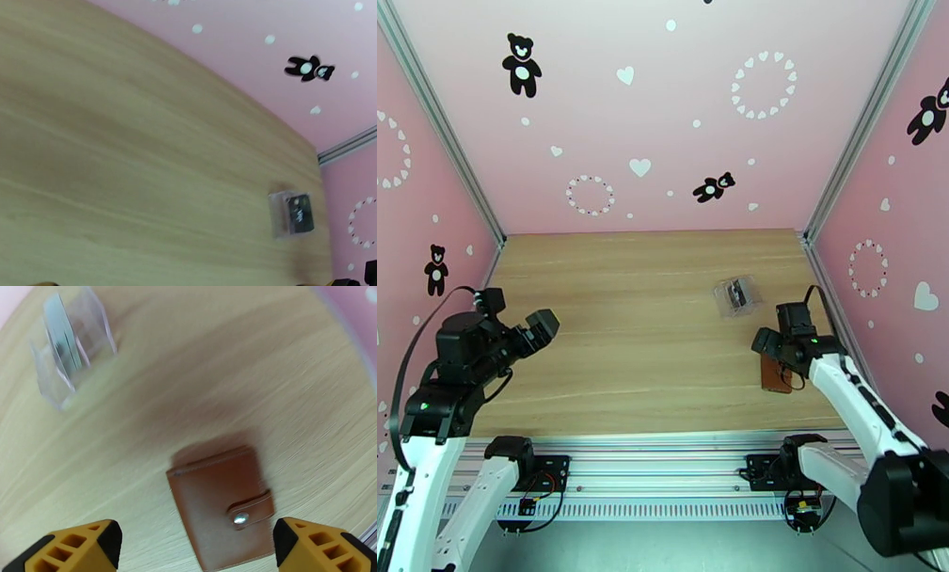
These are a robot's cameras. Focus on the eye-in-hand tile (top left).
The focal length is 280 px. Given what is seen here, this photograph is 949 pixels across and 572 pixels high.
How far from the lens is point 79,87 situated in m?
0.418

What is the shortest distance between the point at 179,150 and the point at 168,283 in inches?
9.10

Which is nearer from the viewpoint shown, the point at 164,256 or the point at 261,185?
the point at 164,256

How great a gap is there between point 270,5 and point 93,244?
1.877 ft

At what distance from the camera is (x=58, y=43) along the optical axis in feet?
1.396

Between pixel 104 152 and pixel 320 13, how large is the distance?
55.3 centimetres

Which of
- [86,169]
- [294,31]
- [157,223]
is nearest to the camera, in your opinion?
[86,169]

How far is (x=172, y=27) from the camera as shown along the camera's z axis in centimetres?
59.5

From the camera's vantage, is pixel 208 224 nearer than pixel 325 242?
Yes

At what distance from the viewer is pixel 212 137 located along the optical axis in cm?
57.8

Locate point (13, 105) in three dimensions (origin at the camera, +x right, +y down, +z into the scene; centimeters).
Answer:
(-24.3, -5.9, 33.2)

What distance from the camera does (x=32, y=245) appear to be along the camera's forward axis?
276mm

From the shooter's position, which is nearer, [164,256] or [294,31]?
[164,256]

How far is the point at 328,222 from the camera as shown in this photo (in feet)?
2.836

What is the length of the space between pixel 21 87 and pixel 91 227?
0.754ft

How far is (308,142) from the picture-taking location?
92.8 centimetres

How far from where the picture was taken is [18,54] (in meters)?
0.365

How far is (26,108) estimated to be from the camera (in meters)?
0.343

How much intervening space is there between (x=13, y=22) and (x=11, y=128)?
21.7 cm

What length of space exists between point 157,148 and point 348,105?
64.6cm

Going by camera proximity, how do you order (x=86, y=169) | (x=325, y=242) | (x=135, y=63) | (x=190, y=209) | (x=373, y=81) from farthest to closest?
(x=325, y=242), (x=373, y=81), (x=135, y=63), (x=190, y=209), (x=86, y=169)

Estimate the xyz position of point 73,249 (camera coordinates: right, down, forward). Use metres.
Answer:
(-0.143, 0.131, 0.308)

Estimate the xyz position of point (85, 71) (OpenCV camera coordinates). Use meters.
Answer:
(-0.171, -0.123, 0.437)
